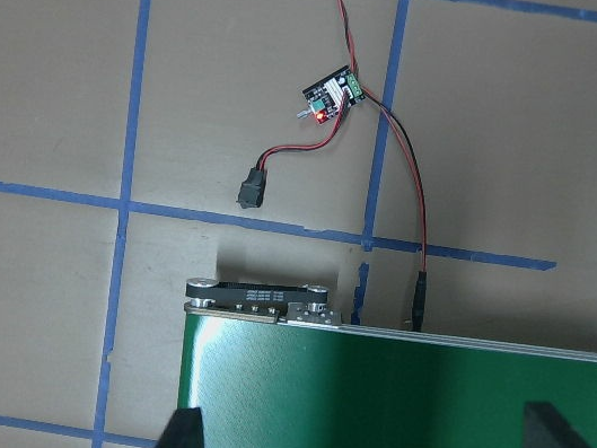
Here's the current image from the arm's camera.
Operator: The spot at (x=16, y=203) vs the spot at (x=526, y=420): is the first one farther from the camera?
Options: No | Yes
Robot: Yes
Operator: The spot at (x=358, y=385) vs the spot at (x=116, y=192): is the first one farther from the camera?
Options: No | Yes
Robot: No
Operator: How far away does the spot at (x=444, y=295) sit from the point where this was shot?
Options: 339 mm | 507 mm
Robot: 507 mm
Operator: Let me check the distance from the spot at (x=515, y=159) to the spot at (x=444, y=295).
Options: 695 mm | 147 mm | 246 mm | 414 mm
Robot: 147 mm
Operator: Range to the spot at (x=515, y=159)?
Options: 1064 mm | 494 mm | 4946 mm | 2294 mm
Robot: 494 mm
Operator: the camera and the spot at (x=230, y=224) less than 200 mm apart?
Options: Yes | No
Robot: No
